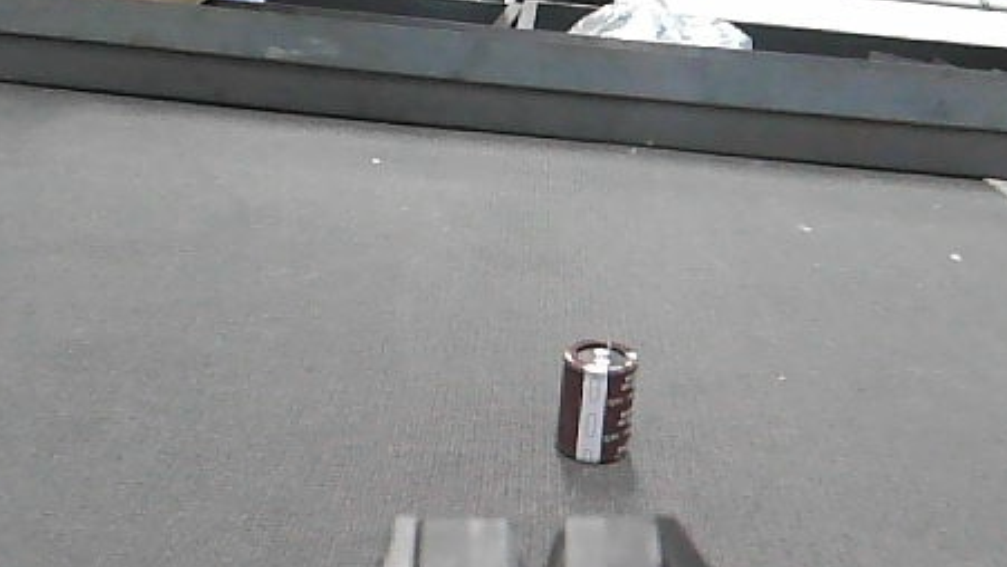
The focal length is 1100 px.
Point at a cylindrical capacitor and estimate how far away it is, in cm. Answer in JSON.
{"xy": [597, 378], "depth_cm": 42.2}
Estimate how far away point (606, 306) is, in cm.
58.6
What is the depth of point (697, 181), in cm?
81.7
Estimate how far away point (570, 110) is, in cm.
88.9
